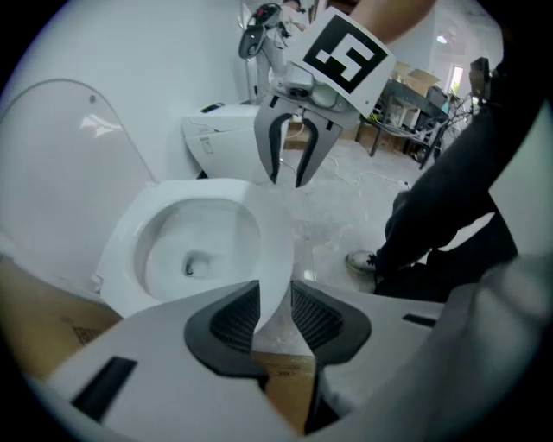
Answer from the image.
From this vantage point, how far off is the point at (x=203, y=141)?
61.1 centimetres

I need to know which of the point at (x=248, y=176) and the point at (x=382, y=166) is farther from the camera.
The point at (x=382, y=166)

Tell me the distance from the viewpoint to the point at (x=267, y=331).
43.2 centimetres

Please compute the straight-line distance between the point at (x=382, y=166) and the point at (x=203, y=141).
161.1 centimetres

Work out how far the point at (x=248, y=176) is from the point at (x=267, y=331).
84.1 centimetres

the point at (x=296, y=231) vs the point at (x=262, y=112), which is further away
The point at (x=296, y=231)

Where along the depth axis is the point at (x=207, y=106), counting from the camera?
56.6 centimetres

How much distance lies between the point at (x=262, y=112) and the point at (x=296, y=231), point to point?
59.6 centimetres

